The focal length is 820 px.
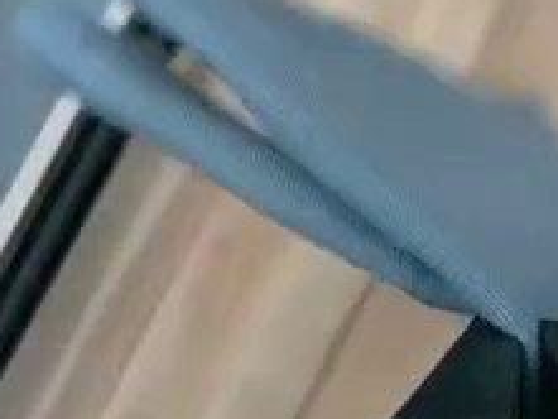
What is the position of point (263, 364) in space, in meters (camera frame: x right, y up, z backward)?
(-0.005, -0.073, -0.397)

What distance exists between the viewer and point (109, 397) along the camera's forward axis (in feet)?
1.376

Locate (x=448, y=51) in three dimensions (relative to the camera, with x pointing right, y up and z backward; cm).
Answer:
(8.0, 7.4, -37.8)

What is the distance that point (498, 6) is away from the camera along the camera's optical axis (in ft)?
1.220

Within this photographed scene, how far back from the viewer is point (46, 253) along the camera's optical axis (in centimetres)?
42.5

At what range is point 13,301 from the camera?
0.428 metres

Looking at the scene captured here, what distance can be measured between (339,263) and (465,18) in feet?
0.426

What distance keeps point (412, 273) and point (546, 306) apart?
19 millimetres

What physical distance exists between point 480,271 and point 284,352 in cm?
29.8

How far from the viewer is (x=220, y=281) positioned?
0.406m

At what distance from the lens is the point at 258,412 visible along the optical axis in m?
0.396

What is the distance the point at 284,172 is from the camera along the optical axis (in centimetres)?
11.7

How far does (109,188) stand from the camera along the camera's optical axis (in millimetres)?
426

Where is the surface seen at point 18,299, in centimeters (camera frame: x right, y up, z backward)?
(-12.1, -4.3, -42.7)

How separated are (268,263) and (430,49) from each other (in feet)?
0.419

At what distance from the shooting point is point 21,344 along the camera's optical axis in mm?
435
